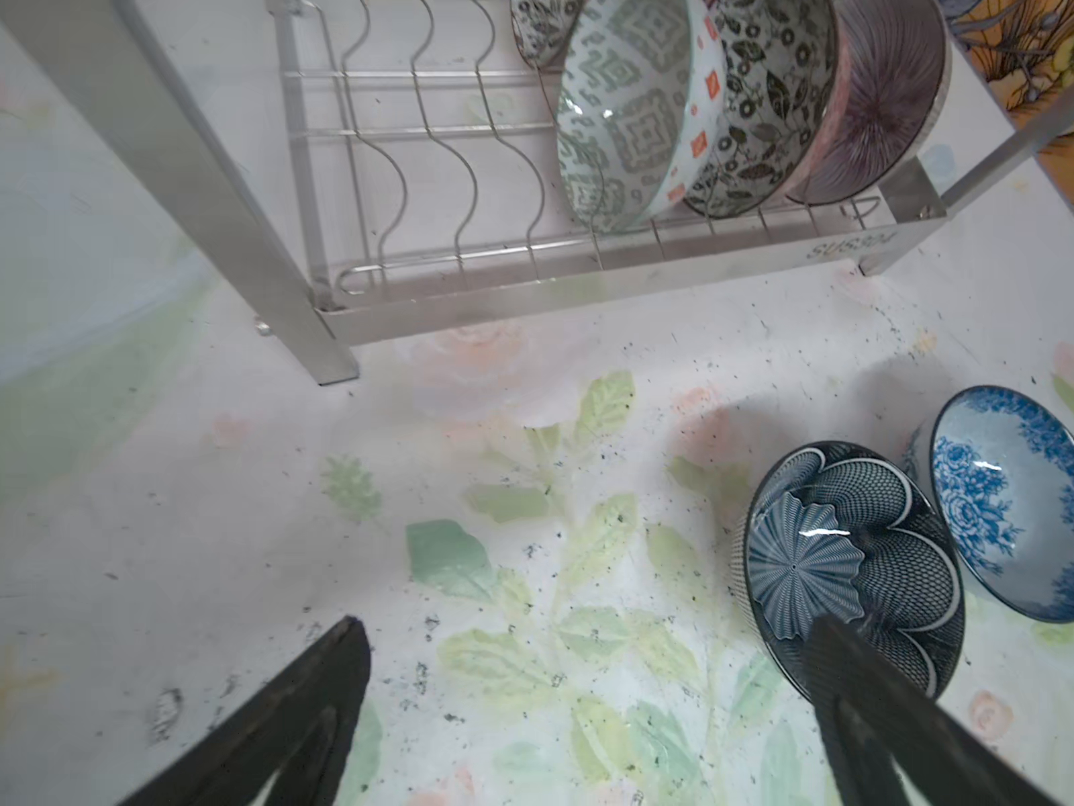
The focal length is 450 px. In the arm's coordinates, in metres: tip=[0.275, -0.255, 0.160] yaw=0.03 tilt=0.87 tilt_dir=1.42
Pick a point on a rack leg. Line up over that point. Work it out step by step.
Rack leg: pixel (90, 40)
Spot straight below the gripper: (527, 612)
Offset right in the image ~ -0.107 m
Offset up in the image ~ 0.107 m
Image right, in the arm's axes = (cos(yaw), sin(yaw)) = (cos(0.03), sin(0.03)) = (1.000, 0.030)
Image up, in the arm's axes = (-sin(yaw), cos(yaw)) = (-0.030, 1.000)
Move = offset right * image right + offset up * image up = -0.107 * (1.000, 0.030) + 0.107 * (-0.030, 1.000) = (-0.110, 0.104) m
New position = tip + move = (0.275, -0.255) + (-0.110, 0.104) = (0.165, -0.151) m
Distance to move = sqrt((-0.110)**2 + 0.104**2) = 0.151 m
Lined up before moving (within 0.02 m)? 0.151 >= 0.02, so no
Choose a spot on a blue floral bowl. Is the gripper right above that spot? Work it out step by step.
Blue floral bowl: pixel (1025, 508)
Spot straight below the gripper: (527, 612)
Offset right in the image ~ 0.303 m
Offset up in the image ~ 0.049 m
Image right, in the arm's axes = (cos(yaw), sin(yaw)) = (cos(0.03), sin(0.03)) = (1.000, 0.030)
Image up, in the arm's axes = (-sin(yaw), cos(yaw)) = (-0.030, 1.000)
Move = offset right * image right + offset up * image up = 0.303 * (1.000, 0.030) + 0.049 * (-0.030, 1.000) = (0.302, 0.058) m
New position = tip + move = (0.275, -0.255) + (0.302, 0.058) = (0.577, -0.197) m
Distance to move = sqrt(0.302**2 + 0.058**2) = 0.308 m
Lined up (within 0.02 m)? 0.308 >= 0.02, so no
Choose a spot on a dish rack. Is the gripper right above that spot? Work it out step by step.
Dish rack: pixel (443, 233)
Spot straight below the gripper: (527, 612)
Offset right in the image ~ -0.062 m
Offset up in the image ~ 0.205 m
Image right, in the arm's axes = (cos(yaw), sin(yaw)) = (cos(0.03), sin(0.03)) = (1.000, 0.030)
Image up, in the arm's axes = (-sin(yaw), cos(yaw)) = (-0.030, 1.000)
Move = offset right * image right + offset up * image up = -0.062 * (1.000, 0.030) + 0.205 * (-0.030, 1.000) = (-0.068, 0.203) m
New position = tip + move = (0.275, -0.255) + (-0.068, 0.203) = (0.207, -0.052) m
Distance to move = sqrt((-0.068)**2 + 0.203**2) = 0.214 m
Lined up (within 0.02 m)? 0.214 >= 0.02, so no
